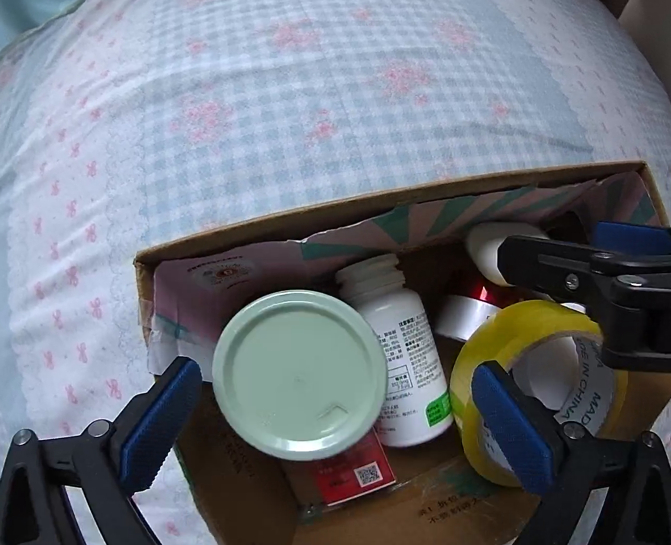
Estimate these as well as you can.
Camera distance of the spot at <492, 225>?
It's roughly 16.7 cm from the lens.

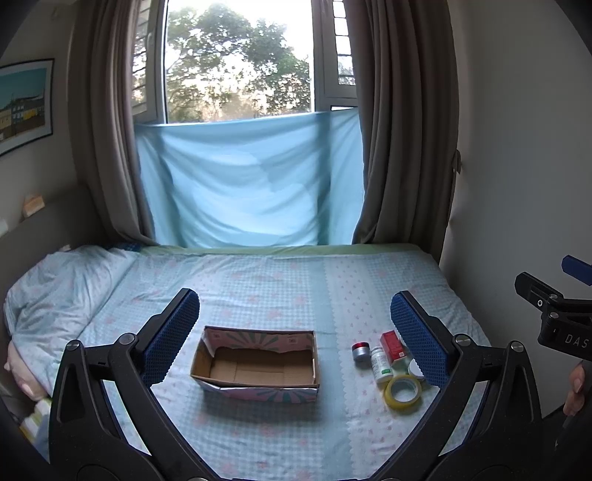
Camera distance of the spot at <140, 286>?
It's roughly 83.7 cm from the lens.

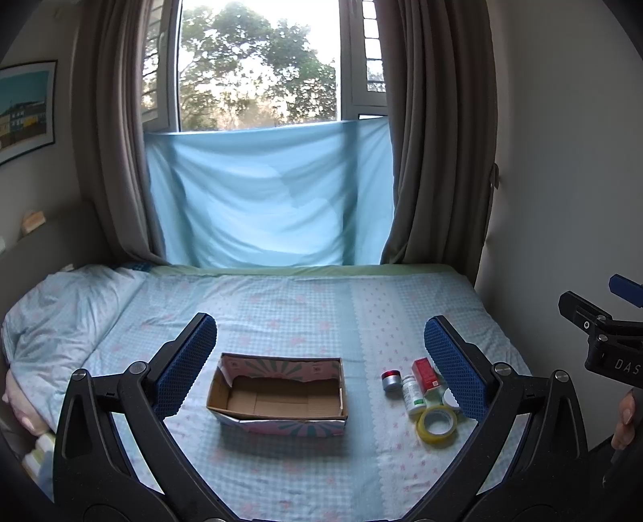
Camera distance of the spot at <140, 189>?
It's roughly 99.4 cm from the lens.

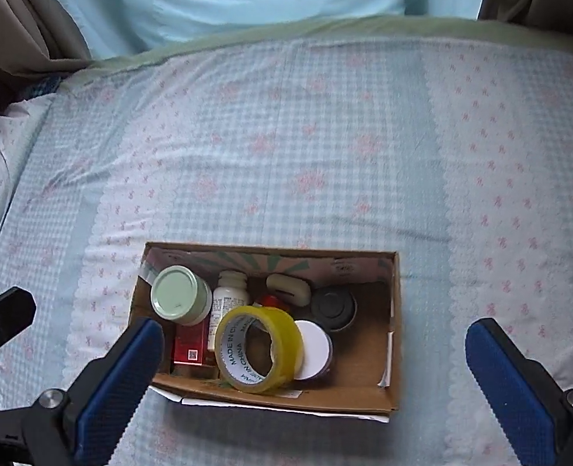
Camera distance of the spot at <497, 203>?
It's roughly 43.9 cm from the lens.

